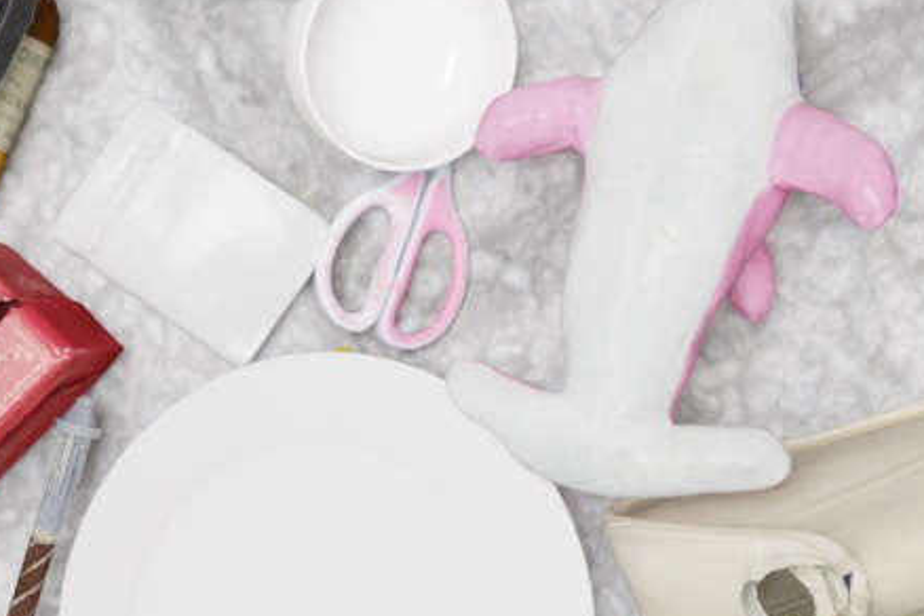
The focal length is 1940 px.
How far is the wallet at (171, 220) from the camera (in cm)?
90.8
